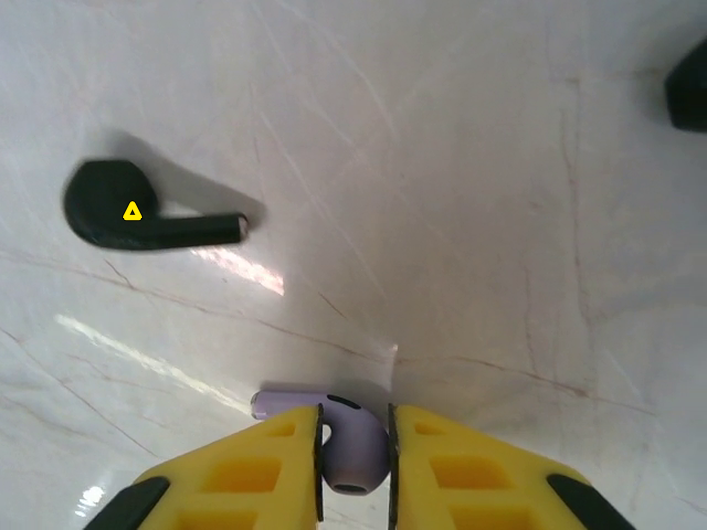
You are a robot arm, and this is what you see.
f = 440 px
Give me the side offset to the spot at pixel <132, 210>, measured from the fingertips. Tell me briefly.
0.04 meters left.
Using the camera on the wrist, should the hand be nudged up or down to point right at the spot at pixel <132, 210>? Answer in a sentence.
I'd say up.
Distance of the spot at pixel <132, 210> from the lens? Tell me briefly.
About 0.08 meters from the camera.
